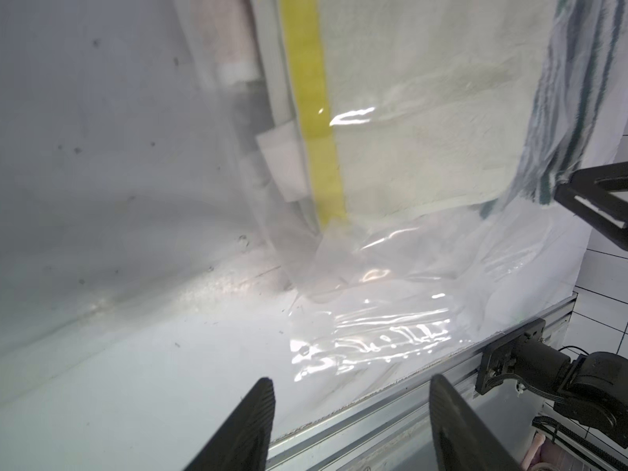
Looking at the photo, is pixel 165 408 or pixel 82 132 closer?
pixel 82 132

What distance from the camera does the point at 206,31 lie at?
0.361 feet

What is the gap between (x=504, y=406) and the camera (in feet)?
1.39

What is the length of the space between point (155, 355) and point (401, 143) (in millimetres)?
153

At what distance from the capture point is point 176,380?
14.6 centimetres

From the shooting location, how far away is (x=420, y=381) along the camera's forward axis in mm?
284

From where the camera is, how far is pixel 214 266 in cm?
14.0

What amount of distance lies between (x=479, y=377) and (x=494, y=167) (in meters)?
0.32

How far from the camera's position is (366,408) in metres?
0.24

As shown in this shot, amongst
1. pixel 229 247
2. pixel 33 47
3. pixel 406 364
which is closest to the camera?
pixel 33 47

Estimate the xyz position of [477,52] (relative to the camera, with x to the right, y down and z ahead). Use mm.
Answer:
(76, -79, 115)

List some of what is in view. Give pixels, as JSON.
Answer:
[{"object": "film", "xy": [379, 326]}]

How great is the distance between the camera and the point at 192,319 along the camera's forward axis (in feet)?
0.47

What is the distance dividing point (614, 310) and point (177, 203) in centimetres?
78.4

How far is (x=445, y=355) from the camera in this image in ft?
0.98

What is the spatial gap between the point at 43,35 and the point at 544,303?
0.64 m

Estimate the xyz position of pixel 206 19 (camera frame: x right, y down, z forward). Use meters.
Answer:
(-0.042, -0.080, 0.109)

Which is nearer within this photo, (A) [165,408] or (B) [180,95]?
(B) [180,95]
